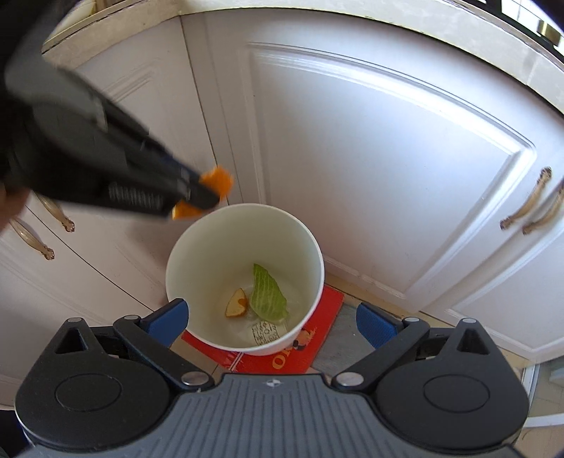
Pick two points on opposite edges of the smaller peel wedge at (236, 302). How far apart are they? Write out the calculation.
Actual span: about 6.6 cm
Edges: (236, 289), (236, 317)
Span in the image = 317 - 289 = 28 px
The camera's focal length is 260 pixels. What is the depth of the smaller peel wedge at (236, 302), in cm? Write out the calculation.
Distance = focal length * actual span / span in the image = 260 * 6.6 / 28 = 61.3 cm
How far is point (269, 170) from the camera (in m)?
0.555
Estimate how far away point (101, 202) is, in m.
0.085
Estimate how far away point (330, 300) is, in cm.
66.7
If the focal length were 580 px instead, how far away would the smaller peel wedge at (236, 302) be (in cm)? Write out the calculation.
Distance = focal length * actual span / span in the image = 580 * 6.6 / 28 = 136.7 cm
